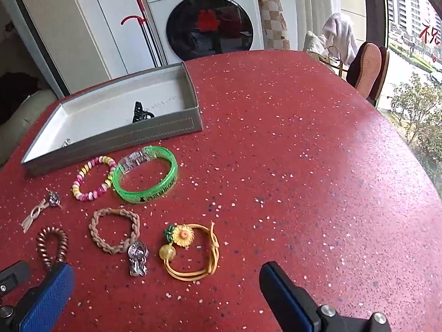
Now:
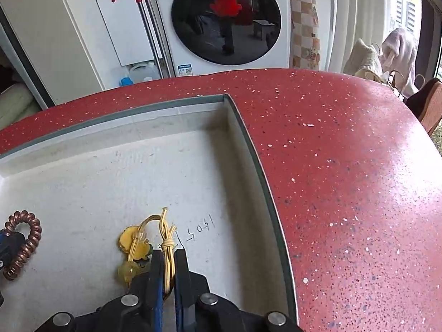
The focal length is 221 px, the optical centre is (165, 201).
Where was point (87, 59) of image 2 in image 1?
[104, 68]
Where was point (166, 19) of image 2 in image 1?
[162, 37]
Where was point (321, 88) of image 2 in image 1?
[243, 59]
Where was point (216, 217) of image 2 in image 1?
[176, 97]
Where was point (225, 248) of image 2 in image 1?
[179, 102]
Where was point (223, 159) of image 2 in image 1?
[182, 85]
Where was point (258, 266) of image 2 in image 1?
[191, 103]
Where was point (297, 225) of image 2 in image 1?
[210, 96]
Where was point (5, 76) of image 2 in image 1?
[33, 83]
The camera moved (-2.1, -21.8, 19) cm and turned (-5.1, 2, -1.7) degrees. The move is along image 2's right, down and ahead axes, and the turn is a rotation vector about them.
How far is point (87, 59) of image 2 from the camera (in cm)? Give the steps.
Match in image 1: (104, 68)
Lens distortion: too large to triangulate
Depth ≈ 67.4 cm
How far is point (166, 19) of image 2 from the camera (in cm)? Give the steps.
Match in image 1: (162, 37)
Lens distortion: too large to triangulate
Depth ≈ 72.5 cm
